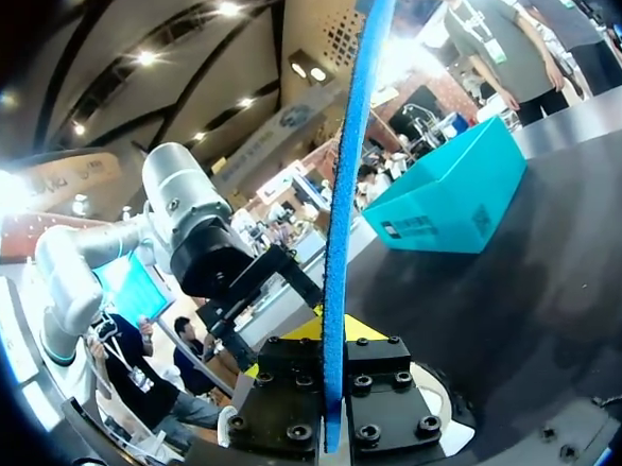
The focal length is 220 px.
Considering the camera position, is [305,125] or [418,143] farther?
[305,125]

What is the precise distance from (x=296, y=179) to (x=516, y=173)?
2719 mm

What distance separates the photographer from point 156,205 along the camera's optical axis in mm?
246

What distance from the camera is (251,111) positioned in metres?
6.088

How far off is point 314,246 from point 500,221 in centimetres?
118.9

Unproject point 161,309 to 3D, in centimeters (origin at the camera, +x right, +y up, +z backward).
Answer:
(-96.0, -47.2, -112.8)

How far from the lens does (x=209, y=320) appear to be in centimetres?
22.5

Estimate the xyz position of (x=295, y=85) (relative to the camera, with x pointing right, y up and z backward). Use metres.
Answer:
(-0.605, 4.631, -5.934)

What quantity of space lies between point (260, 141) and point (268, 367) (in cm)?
697.3

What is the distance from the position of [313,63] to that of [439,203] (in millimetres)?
7133

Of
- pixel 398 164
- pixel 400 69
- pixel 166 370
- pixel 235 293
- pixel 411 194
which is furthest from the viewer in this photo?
pixel 400 69

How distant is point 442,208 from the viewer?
0.309 m

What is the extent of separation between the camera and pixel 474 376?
0.140 meters

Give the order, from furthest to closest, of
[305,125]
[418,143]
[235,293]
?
[305,125], [418,143], [235,293]

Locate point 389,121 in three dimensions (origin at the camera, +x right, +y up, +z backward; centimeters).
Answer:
(217.0, 323.2, -557.9)

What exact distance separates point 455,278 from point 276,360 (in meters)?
0.328

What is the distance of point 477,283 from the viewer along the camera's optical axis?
244 millimetres

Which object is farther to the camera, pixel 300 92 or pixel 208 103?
pixel 300 92

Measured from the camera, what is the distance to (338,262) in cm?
6.6

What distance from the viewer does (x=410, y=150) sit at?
5699 mm

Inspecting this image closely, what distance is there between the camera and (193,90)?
13.539 ft

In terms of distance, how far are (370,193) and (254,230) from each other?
1591 mm

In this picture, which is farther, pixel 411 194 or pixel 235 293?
pixel 411 194
